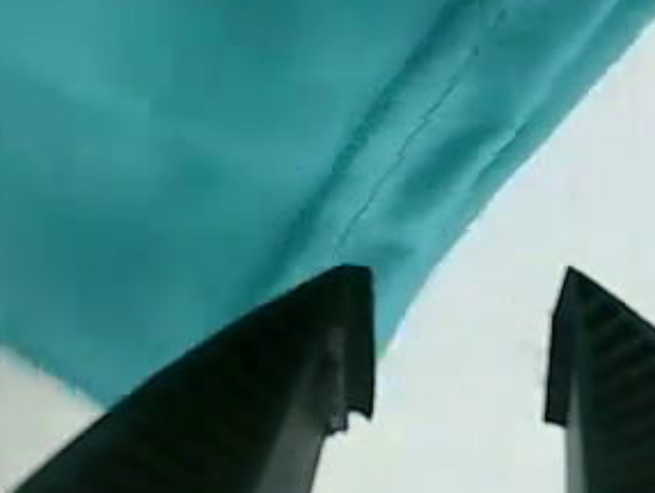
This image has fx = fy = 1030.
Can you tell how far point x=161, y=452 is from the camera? It's roughly 9.9 centimetres from the lens.
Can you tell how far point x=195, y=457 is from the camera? It's roughly 9.9 centimetres from the lens.
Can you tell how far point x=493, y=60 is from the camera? It's roughly 16.9 centimetres from the lens.
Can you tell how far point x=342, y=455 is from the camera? It's roughly 20.4 centimetres from the lens.
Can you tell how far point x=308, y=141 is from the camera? It's roughly 17.9 centimetres from the lens.
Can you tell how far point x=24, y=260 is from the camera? It's roughly 19.2 centimetres from the lens.
